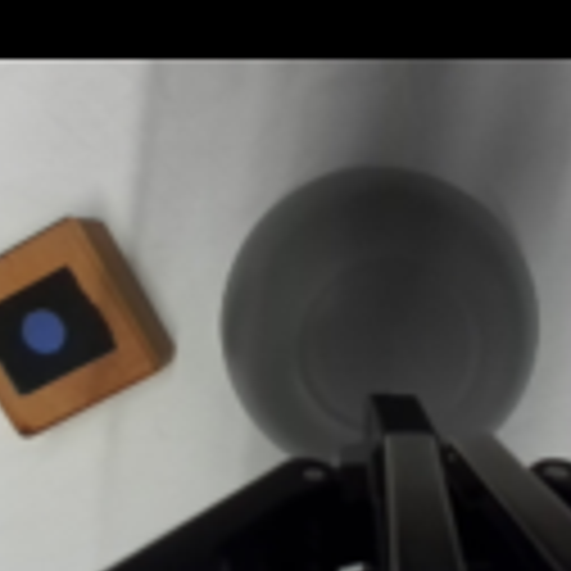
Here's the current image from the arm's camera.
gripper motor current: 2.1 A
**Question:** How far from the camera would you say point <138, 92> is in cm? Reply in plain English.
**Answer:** Roughly 31.2 cm.

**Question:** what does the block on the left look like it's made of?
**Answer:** looks like wood

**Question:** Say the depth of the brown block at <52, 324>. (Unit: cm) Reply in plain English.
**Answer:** 28.4 cm from the camera.

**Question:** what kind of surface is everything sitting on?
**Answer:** a plain whitish surface

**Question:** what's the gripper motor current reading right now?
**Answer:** the gripper motor current is 2.1 A.

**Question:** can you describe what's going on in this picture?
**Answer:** a gripper is reaching in from the bottom edge, just over a round grey bowl. to the left there's a brown block with a black patch and a blue dot on its top. everything sits on a pale, plain surface.

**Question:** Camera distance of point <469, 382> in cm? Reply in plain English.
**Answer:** Maybe 25.2 cm.

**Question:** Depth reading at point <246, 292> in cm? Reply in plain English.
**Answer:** Its depth is about 27.7 cm.

